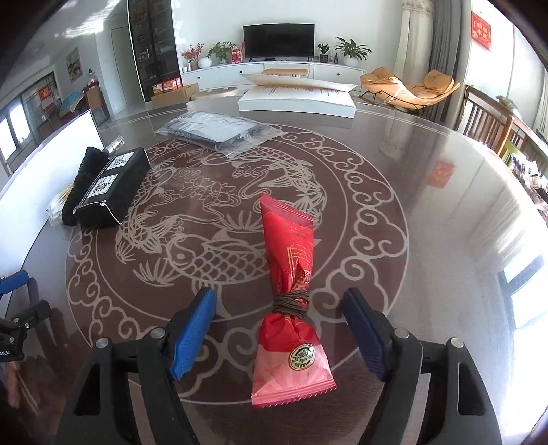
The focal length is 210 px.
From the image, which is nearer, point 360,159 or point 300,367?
point 300,367

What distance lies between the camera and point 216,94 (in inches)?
80.16

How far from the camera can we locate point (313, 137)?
252 mm

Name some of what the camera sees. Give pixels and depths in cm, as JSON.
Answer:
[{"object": "red packet", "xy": [291, 274], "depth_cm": 10.6}, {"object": "dark round table", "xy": [428, 240], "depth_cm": 14.7}, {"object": "white flat box", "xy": [298, 99], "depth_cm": 30.2}]

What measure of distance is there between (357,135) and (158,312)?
30.9 centimetres

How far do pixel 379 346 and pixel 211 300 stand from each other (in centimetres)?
8.7

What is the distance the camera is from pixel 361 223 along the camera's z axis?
159mm

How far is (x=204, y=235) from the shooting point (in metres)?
0.155

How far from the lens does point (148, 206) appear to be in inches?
7.05

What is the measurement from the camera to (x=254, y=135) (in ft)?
0.776

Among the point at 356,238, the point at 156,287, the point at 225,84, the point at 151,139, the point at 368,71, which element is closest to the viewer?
the point at 156,287

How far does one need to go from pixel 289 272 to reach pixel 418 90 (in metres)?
2.240

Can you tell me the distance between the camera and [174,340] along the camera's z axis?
0.066m

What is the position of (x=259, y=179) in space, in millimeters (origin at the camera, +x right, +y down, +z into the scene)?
(-17, -52, 195)

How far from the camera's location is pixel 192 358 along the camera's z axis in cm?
7.3

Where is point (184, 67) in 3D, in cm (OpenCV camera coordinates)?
(-130.7, -236.3, 204.7)

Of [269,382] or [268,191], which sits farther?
[268,191]

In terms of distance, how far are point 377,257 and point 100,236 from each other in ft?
0.829
